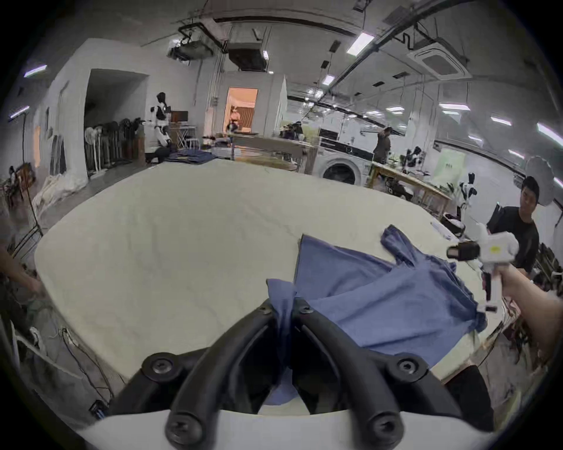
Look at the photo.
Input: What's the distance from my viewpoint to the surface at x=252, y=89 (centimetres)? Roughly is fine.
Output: 470 cm
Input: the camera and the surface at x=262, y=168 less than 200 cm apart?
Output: Yes
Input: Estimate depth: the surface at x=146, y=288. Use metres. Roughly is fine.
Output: 0.20 m
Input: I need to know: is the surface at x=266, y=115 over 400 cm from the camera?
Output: Yes
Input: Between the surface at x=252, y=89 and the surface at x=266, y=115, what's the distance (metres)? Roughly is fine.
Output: 1.19 m
